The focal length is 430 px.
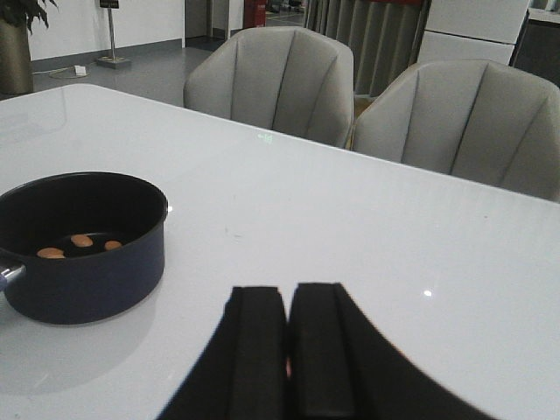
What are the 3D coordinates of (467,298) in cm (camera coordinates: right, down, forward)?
(21.4, 11.4, 50.2)

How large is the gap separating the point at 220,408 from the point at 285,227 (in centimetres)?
52.8

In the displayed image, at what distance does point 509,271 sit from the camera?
21.94 inches

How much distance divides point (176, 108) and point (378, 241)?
2.008 ft

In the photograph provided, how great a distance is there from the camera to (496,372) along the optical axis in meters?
0.411

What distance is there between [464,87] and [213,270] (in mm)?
802

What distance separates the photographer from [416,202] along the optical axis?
69.8 cm

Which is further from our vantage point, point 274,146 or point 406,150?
point 406,150

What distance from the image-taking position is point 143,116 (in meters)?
0.925

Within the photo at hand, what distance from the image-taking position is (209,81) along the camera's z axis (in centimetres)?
116.1

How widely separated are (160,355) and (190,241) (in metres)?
0.179

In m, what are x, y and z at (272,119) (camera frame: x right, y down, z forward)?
(-0.031, -0.232, 1.213)

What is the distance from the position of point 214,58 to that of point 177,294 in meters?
0.861

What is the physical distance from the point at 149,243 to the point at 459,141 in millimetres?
851

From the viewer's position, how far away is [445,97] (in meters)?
1.023

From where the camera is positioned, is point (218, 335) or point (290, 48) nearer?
point (218, 335)

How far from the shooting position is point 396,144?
105.1 cm

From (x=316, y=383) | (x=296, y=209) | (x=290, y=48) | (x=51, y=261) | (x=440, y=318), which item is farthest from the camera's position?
(x=290, y=48)

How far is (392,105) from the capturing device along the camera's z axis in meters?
1.024

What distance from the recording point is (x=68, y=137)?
0.794 m

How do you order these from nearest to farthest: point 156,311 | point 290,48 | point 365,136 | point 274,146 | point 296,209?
point 156,311
point 296,209
point 274,146
point 365,136
point 290,48

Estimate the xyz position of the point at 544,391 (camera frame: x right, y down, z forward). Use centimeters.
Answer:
(24.1, 17.5, 39.8)

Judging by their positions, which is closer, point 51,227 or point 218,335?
point 218,335
